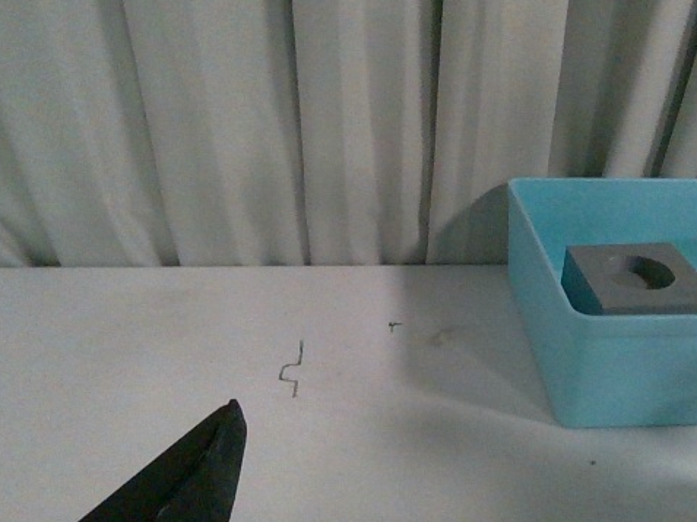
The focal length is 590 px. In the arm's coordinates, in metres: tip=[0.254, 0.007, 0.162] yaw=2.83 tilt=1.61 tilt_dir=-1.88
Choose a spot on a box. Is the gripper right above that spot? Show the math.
Box: at (652, 367)
Where the gripper would land: below the image
Error right in the image ≈ 0.153 m
Error up in the image ≈ 0.234 m
Image right, in the arm's axes = (cos(yaw), sin(yaw)) = (cos(2.83), sin(2.83)) = (-0.952, 0.307)
Image up, in the arm's axes = (-sin(yaw), cos(yaw)) = (-0.307, -0.952)
Move = error right * image right + error up * image up = 0.153 * (-0.952, 0.307) + 0.234 * (-0.307, -0.952) = (-0.217, -0.176) m
New position = tip + move = (0.254, 0.007) + (-0.217, -0.176) = (0.037, -0.169) m
Length of the move = sqrt((-0.217)^2 + (-0.176)^2) = 0.279 m
Lined up (within 0.02 m)? 0.279 >= 0.02, so no
